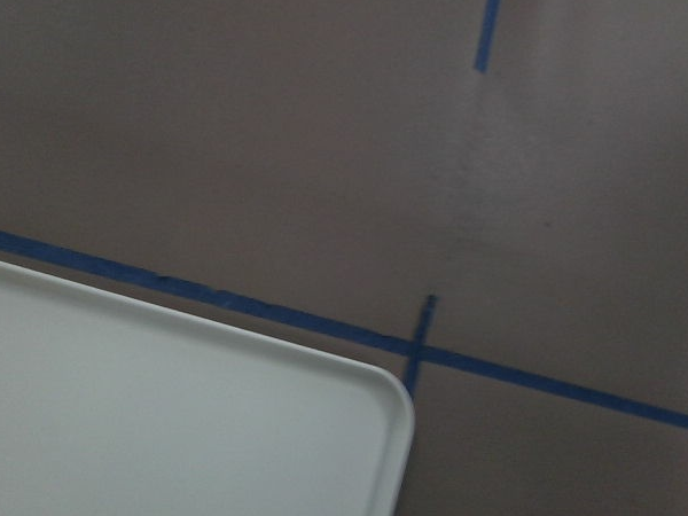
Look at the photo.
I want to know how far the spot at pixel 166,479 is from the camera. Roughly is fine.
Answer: 29 centimetres.
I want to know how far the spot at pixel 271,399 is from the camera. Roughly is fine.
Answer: 31 centimetres.
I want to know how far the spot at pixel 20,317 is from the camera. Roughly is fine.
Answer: 28 centimetres.
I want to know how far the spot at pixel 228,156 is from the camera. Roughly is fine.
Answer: 33 centimetres.
